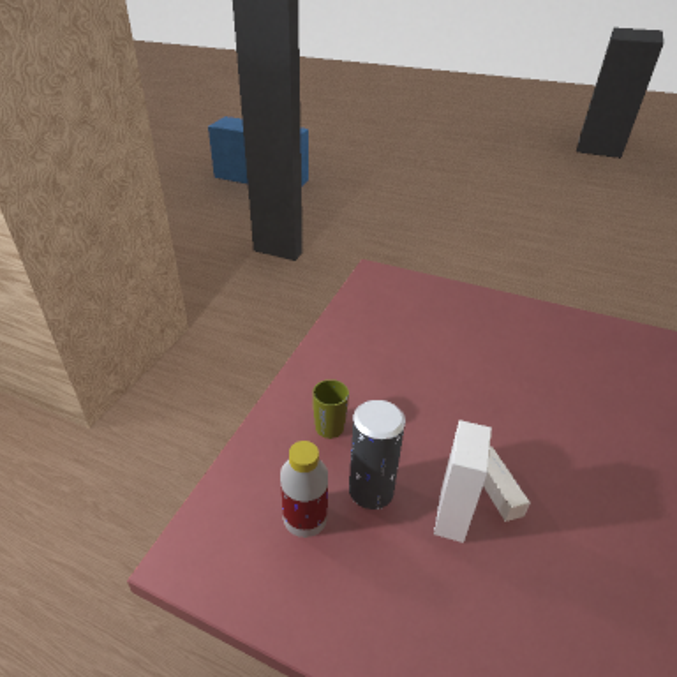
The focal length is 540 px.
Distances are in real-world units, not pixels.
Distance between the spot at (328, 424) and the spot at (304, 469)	15.1 centimetres
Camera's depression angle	40°
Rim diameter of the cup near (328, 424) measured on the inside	4.1 centimetres
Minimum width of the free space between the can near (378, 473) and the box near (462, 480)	5.2 centimetres
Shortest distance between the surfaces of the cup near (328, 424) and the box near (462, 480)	14.0 centimetres
